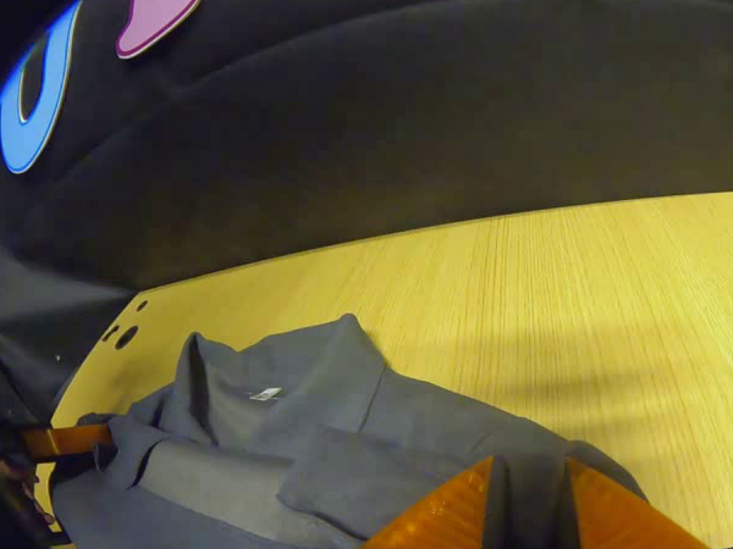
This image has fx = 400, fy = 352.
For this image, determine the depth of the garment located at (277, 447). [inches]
8.7 in.
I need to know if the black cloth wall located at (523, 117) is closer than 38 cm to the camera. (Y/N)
Y.
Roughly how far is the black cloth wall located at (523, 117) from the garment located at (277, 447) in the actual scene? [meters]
0.310 m.
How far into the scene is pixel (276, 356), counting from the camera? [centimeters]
29.8 cm.
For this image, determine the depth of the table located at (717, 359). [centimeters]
13.4 cm.
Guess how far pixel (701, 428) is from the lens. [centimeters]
11.1 cm.
